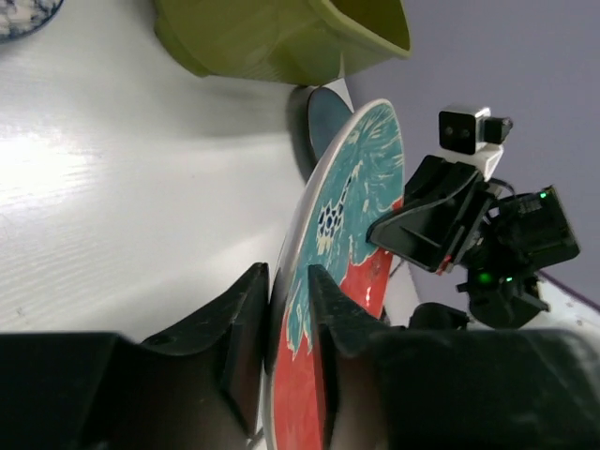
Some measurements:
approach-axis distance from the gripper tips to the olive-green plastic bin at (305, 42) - 11.2 inches
